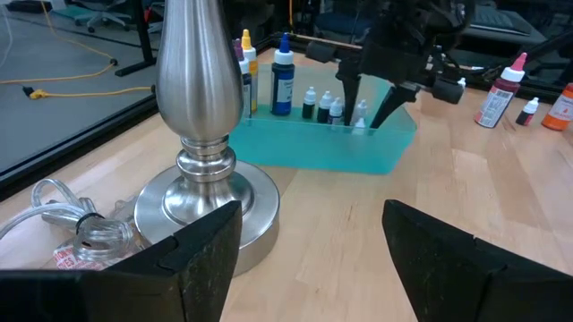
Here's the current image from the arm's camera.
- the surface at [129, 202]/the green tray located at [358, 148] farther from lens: the green tray located at [358, 148]
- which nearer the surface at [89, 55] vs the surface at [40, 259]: the surface at [40, 259]
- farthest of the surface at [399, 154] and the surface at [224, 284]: the surface at [399, 154]
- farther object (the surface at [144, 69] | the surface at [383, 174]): the surface at [144, 69]
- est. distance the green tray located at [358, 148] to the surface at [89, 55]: 137.2 inches
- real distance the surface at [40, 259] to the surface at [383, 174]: 14.0 inches
